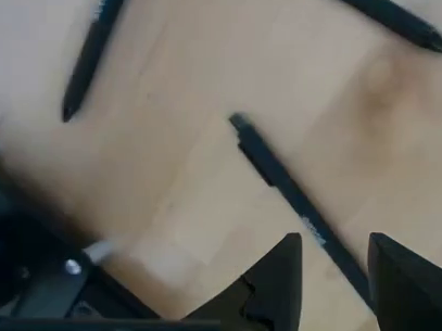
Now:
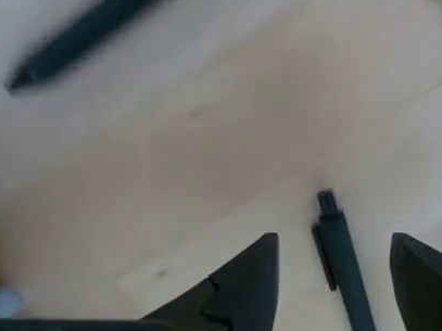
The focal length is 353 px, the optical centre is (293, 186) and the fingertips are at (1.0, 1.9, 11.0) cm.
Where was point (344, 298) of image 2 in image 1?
[282, 192]
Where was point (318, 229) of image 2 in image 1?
[242, 146]
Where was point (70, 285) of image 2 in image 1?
[131, 228]
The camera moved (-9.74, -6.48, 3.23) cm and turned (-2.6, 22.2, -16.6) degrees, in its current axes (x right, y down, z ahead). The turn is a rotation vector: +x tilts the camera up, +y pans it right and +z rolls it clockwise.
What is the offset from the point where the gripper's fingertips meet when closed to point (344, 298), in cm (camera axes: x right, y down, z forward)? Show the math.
In image 1: (282, 192)
Lens distortion: small
Without the rotation = (282, 192) rotated by (2.6, -22.2, 16.6) degrees = (139, 151)
Shift in x = 139 - 344 = -205 px
Pixels from centre = 139 - 293 = -154 px
Depth = (focal length · move right - pixels from centre · move ahead) / shift = (353 · (-9.74) - (-154) · 3.23) / (-205) = (-3438.22 - (-497.42)) / (-205) = -2940.8 / (-205) = 14.3 cm
Right of the camera = (x - centre x) · depth / focal length = (344 - 293) · 14.3 / 353 = 2.1 cm
Down from the camera = (y - centre y) · depth / focal length = (298 - 186) · 14.3 / 353 = 4.5 cm
Offset = (right, down, depth) - fingertips = (2.1, 4.5, 14.3) - (1.0, 1.9, 11.0) = (1.1, 2.6, 3.3) cm
Between the fingers? no
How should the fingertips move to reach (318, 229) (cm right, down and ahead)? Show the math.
In image 1: (242, 146)
Lens distortion: small
Without the rotation = (242, 146) rotated by (2.6, -22.2, 16.6) degrees = (106, 86)
Shift in x = 106 - 318 = -212 px
Pixels from centre = 106 - 293 = -187 px
Depth = (focal length · move right - pixels from centre · move ahead) / shift = (353 · (-9.74) - (-187) · 3.23) / (-212) = (-3438.22 - (-604.01)) / (-212) = -2834.21 / (-212) = 13.4 cm
Right of the camera = (x - centre x) · depth / focal length = (318 - 293) · 13.4 / 353 = 0.9 cm
Down from the camera = (y - centre y) · depth / focal length = (229 - 186) · 13.4 / 353 = 1.6 cm
Offset = (right, down, depth) - fingertips = (0.9, 1.6, 13.4) - (1.0, 1.9, 11.0) = (-0.1, -0.3, 2.4) cm
Between the fingers? no
